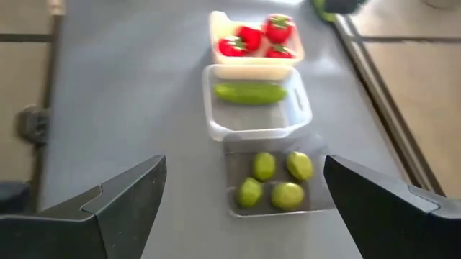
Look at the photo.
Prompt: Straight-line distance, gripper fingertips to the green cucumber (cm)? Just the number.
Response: 41

